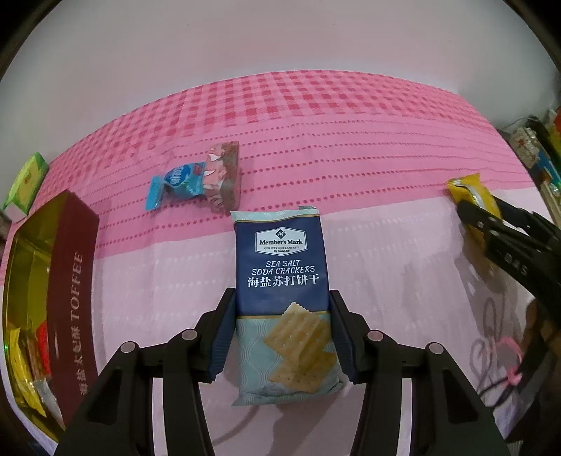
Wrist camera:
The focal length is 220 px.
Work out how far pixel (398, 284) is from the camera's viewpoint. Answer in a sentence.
The camera sees pixel (398, 284) at a depth of 13 cm.
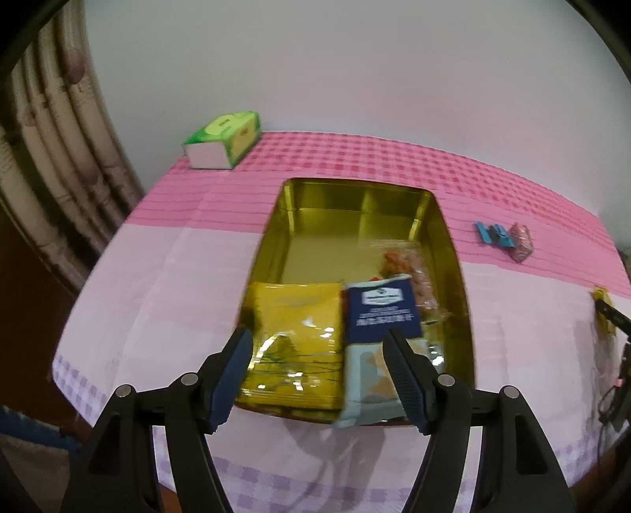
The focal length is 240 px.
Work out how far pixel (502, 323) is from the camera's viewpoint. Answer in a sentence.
The camera sees pixel (502, 323) at a depth of 20 cm.
